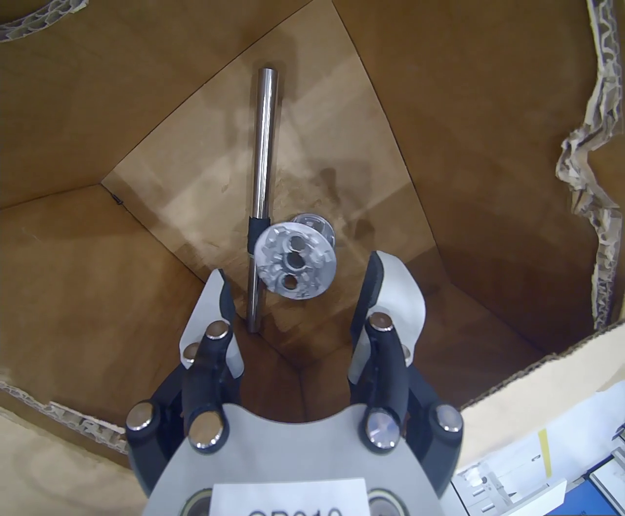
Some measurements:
Would you say the surface at [245, 238] or the rod @ [264, 147] is farther from the camera?
the surface at [245, 238]

Would you say the surface at [174, 182] or the surface at [422, 399] is farther from the camera?
the surface at [174, 182]

Would you say the surface at [251, 68] or the surface at [482, 194] is farther from the camera?
the surface at [251, 68]

Would you say the surface at [82, 180] or the surface at [163, 436] is farther from the camera?
the surface at [82, 180]

What distance is there between the surface at [82, 180] and the rod @ [264, 147] (inches)?
roughly 4.9 inches

